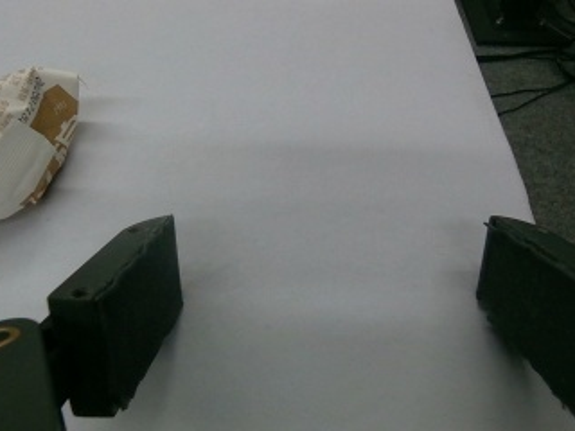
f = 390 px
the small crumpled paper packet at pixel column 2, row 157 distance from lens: 10.3cm
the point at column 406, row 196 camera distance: 12.1cm
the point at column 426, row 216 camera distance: 11.7cm
